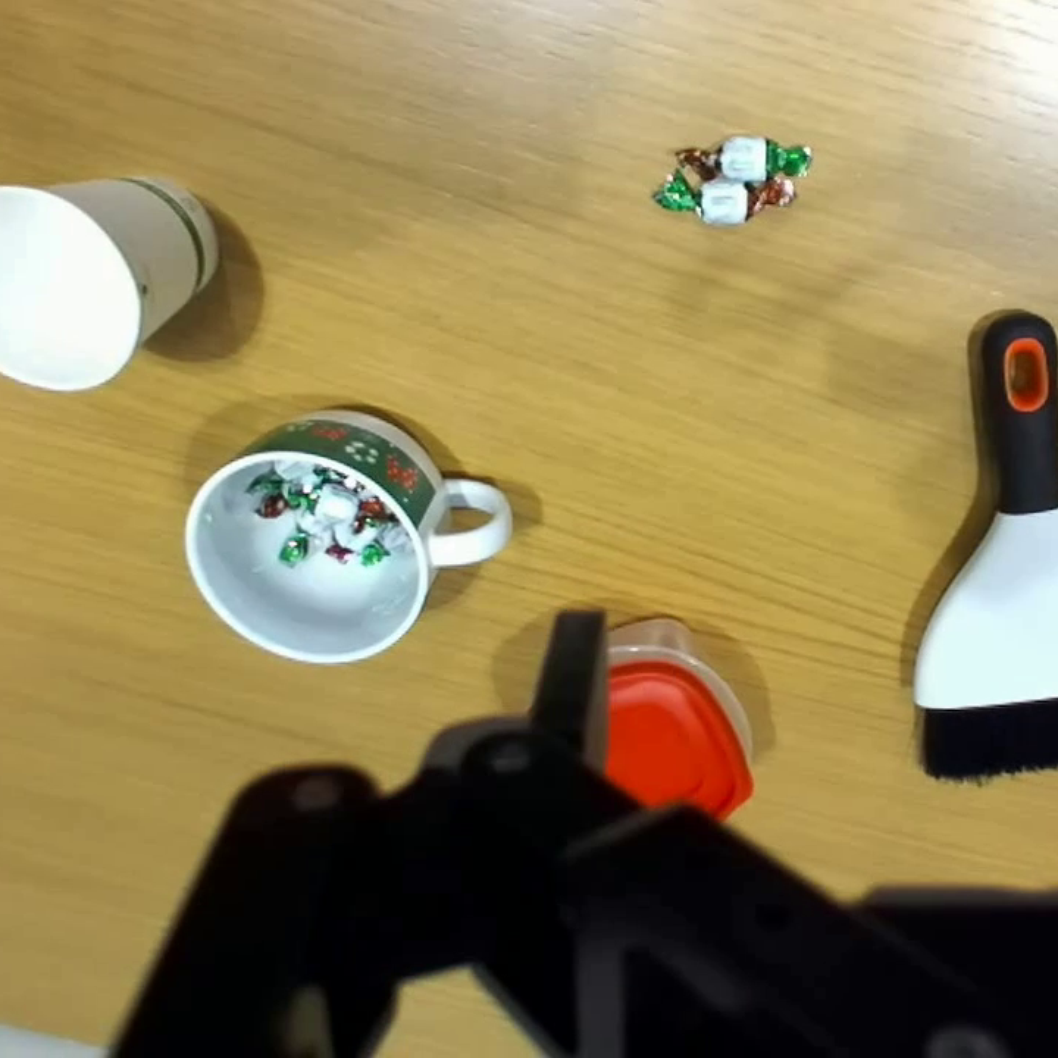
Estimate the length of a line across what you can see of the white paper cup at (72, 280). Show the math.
Real size: about 8.8 cm
Endpoints: (66, 184), (79, 391)
Size in the image = sqrt((79 - 66)^2 + (391 - 184)^2) = 207 px
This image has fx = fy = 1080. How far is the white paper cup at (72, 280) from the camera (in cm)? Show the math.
Distance = focal length * real size / size in the image = 1080 * 8.8 / 207 = 45.9 cm
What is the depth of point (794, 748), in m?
0.682
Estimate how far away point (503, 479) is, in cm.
60.6
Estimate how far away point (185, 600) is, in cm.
65.2
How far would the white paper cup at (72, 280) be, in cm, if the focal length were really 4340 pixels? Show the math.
Distance = focal length * real size / size in the image = 4340 * 8.8 / 207 = 184.5 cm
